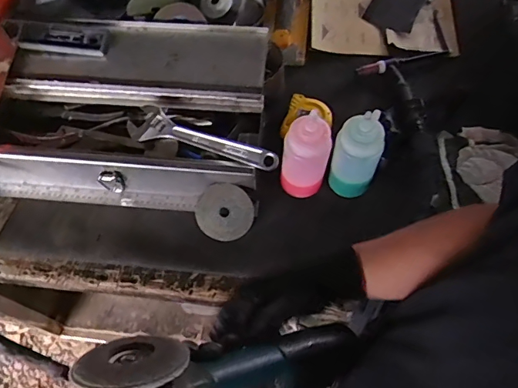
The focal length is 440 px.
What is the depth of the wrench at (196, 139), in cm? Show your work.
Opposite edges: (137, 128), (278, 160)
Physical size across the line of sight ~ 22.1 cm
Apparent size = sqrt((278 - 137)**2 + (160 - 128)**2) = 145 px
Depth = focal length * physical size / apparent size = 440 * 22.1 / 145 = 67.1 cm
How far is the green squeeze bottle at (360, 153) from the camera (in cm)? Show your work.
Opposite edges: (368, 110), (348, 198)
Physical size across the line of sight ~ 13.2 cm
Apparent size = sqrt((368 - 348)**2 + (198 - 110)**2) = 90 px
Depth = focal length * physical size / apparent size = 440 * 13.2 / 90 = 64.5 cm
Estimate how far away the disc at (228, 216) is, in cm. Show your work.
Opposite edges: (194, 212), (255, 212)
Physical size across the line of sight ~ 9.4 cm
Apparent size = 255 - 194 = 61 px
Depth = focal length * physical size / apparent size = 440 * 9.4 / 61 = 67.8 cm
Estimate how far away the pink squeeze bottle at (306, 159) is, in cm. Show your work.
Opposite edges: (313, 109), (304, 198)
Physical size across the line of sight ~ 13.3 cm
Apparent size = sqrt((313 - 304)**2 + (198 - 109)**2) = 89 px
Depth = focal length * physical size / apparent size = 440 * 13.3 / 89 = 65.8 cm
